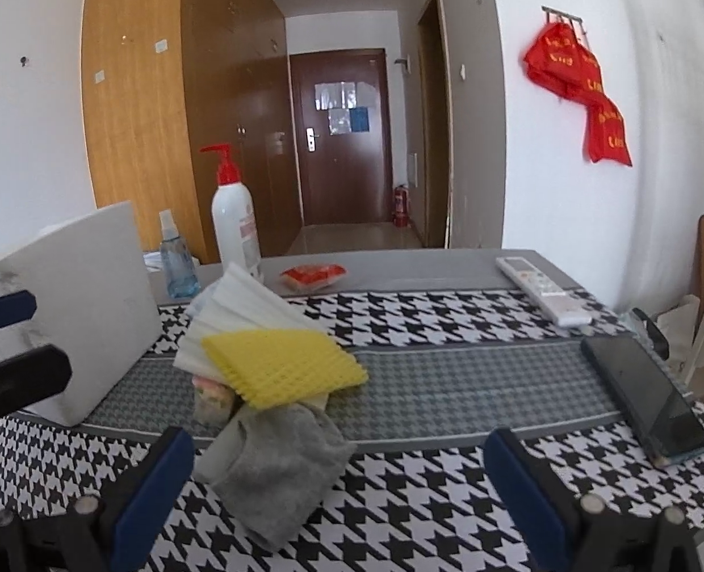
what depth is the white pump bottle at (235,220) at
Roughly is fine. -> Approx. 389 mm.
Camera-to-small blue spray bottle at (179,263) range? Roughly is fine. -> Approx. 440 mm.
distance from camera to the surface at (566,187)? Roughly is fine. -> Approx. 1206 mm.
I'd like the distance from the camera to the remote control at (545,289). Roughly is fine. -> Approx. 371 mm.
